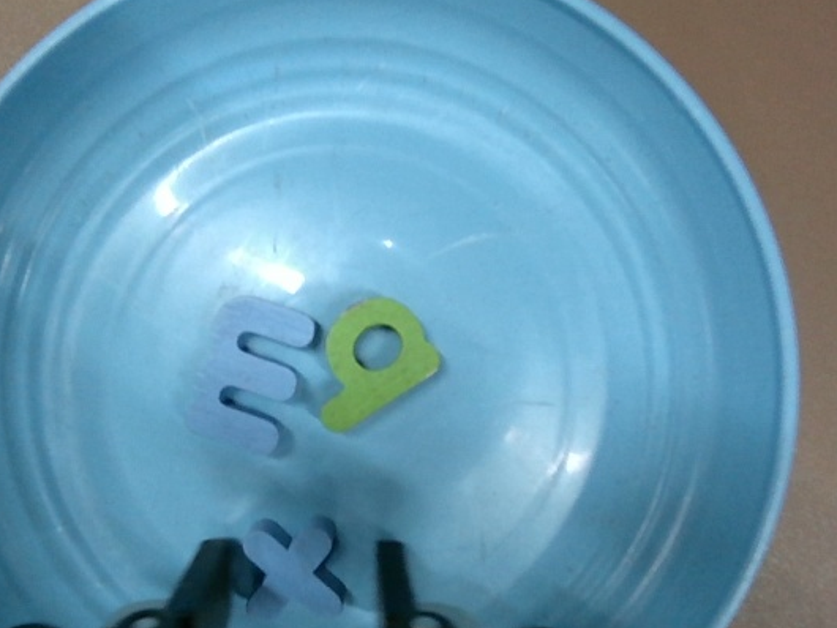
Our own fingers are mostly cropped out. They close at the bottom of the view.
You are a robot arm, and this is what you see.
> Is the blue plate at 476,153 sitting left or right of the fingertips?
right
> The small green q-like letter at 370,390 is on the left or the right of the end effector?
right
